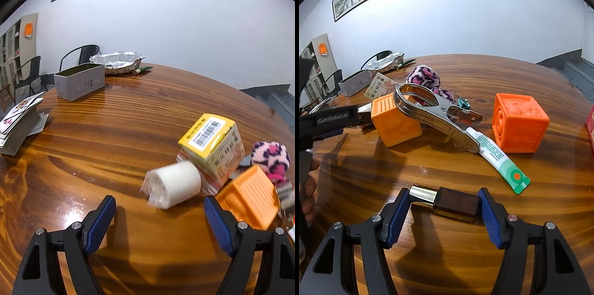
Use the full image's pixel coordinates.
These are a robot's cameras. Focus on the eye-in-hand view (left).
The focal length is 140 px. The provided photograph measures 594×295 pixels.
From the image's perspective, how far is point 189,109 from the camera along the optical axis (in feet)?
0.914

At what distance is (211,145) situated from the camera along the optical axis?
104mm

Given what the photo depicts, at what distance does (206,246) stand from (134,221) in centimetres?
7.5

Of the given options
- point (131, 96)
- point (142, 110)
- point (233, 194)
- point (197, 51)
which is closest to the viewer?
point (233, 194)

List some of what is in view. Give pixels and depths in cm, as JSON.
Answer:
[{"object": "grey open tin", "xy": [80, 81], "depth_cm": 25.0}, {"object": "yellow carton", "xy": [214, 141], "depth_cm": 10.5}, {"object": "white roll", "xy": [176, 187], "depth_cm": 10.9}]

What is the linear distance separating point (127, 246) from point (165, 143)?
139 millimetres

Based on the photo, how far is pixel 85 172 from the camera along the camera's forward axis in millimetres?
147

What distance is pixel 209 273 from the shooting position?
8.0 cm

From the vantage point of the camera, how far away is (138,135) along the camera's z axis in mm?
201

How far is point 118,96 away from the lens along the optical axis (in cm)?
28.4

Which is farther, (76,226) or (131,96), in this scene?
(131,96)

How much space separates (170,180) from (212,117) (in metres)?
0.070

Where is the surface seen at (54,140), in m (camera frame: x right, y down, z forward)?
(-0.140, -0.014, 0.177)

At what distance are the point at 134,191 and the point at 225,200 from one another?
3.59 inches

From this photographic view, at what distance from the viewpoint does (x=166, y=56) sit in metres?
1.454

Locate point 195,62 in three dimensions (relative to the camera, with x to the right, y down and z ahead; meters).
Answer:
(0.561, -1.061, 1.416)

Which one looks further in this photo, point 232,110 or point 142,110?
point 232,110

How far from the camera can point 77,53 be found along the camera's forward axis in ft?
4.952
